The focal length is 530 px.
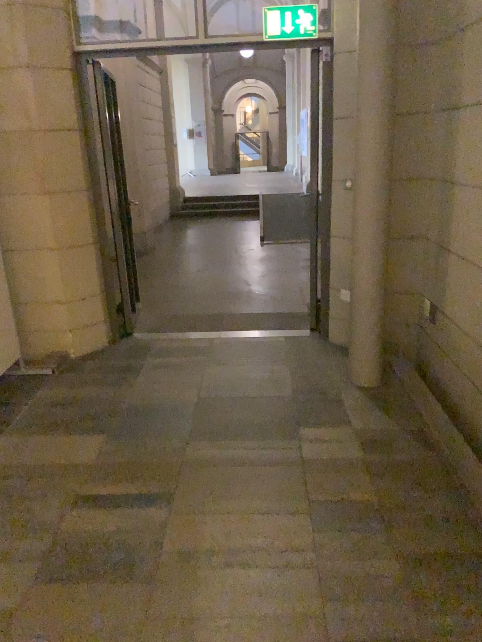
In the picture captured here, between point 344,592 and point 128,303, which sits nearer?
point 344,592

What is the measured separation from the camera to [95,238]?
4.05 meters

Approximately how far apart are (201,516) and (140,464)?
53 centimetres

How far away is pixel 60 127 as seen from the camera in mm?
3674

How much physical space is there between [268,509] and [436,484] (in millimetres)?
784

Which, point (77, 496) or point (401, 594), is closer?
point (401, 594)

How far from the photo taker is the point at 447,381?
3289 mm

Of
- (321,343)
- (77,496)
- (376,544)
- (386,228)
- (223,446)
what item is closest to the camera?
(376,544)

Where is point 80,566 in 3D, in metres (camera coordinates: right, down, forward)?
(-0.60, 0.95, 2.01)

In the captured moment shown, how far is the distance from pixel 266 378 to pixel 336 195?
1.43m

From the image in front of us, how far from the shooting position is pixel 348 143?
358cm

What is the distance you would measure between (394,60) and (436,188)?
881mm

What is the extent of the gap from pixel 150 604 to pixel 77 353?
2.51 metres

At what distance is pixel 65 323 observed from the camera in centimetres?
400

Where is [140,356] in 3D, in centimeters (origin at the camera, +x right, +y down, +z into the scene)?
(-75, 32, 403)

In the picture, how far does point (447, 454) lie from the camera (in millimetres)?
2576

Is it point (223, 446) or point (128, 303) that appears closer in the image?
point (223, 446)

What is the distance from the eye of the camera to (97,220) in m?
4.06

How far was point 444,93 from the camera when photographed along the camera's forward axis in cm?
311

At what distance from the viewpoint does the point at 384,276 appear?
3877mm

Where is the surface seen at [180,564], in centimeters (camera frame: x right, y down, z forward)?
(-22, 94, 201)

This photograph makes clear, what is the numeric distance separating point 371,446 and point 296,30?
275cm

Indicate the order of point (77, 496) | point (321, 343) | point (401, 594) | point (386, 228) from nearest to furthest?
1. point (401, 594)
2. point (77, 496)
3. point (386, 228)
4. point (321, 343)
